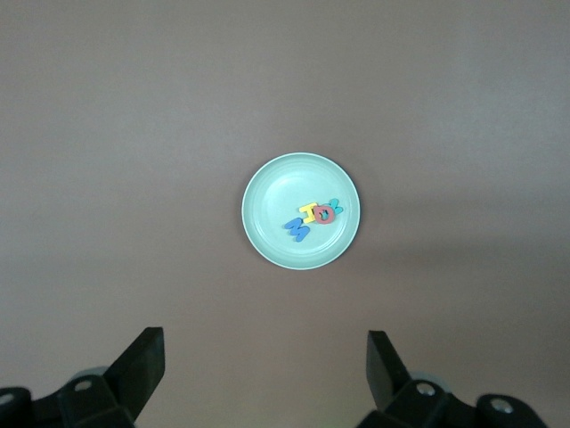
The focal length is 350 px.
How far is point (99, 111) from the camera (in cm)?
60.0
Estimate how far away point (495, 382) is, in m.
0.636
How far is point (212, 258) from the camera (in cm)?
62.9
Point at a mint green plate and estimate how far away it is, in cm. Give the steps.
Location: (294, 180)
Edges: (241, 211), (359, 211)
Apparent span = 359 - 241 = 118 px
Physical span ~ 19.9 cm
Depth = focal length * physical span / apparent span = 350 * 19.9 / 118 = 59.0 cm
